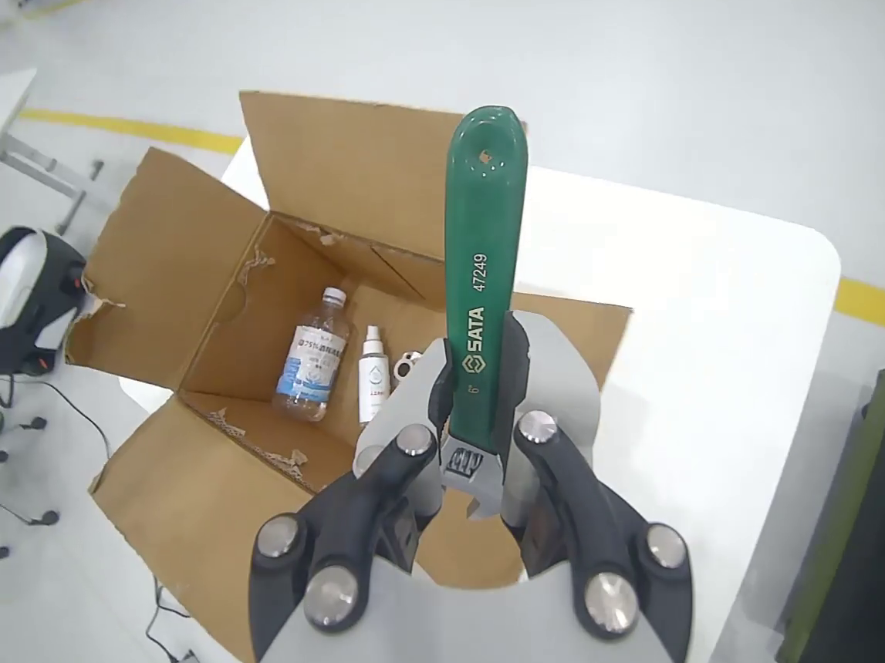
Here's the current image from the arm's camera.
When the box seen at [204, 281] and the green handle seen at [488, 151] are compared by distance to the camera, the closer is the green handle.
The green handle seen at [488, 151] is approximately 2 cm in width.
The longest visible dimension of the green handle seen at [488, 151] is 11 cm.
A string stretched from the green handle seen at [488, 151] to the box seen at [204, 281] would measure 43 cm.
